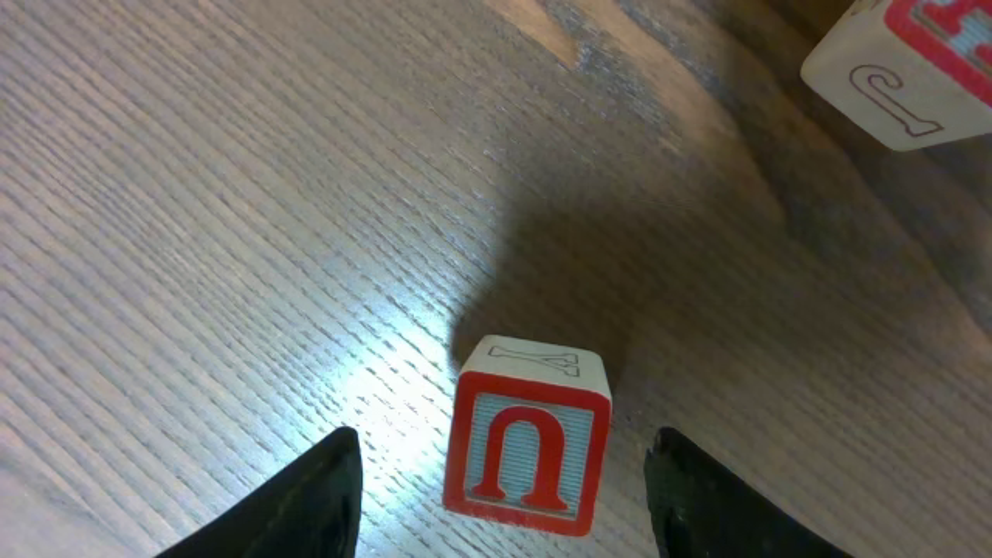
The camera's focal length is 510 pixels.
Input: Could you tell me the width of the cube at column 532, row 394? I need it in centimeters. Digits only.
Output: 3.0
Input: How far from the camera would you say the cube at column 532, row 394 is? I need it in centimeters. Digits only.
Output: 9.5
